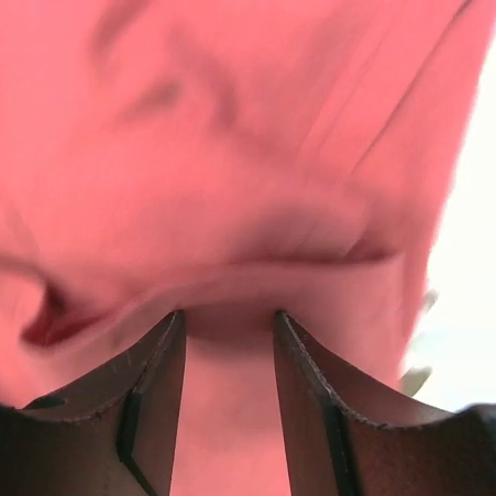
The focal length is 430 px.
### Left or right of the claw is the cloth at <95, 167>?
left

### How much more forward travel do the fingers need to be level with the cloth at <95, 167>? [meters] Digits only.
0.041

